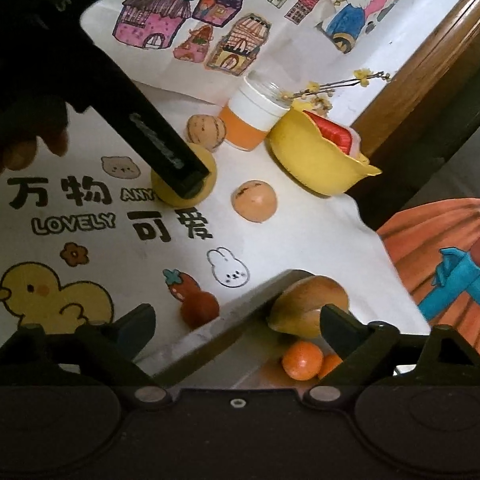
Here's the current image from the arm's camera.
If someone named the wrong side of the small red tomato @ (200, 307) for the brown fruit @ (295, 311) from the camera's view, which side would the error say: left or right?
A) right
B) left
Answer: B
Which way do you tap the brown fruit @ (295, 311), left or right in this view, to open the gap between it and the small red tomato @ (200, 307)?
A) left
B) right
Answer: B
If someone viewed this photo upside down, would the small red tomato @ (200, 307) look lower than the tan round fruit @ (255, 198) to them?
A) yes
B) no
Answer: B
